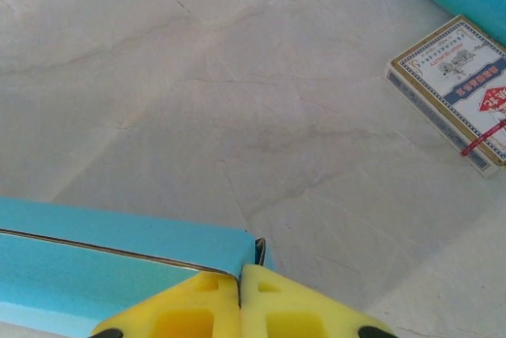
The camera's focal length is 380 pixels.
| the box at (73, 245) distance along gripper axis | 0.9 cm |
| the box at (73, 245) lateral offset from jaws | 4.3 cm left |
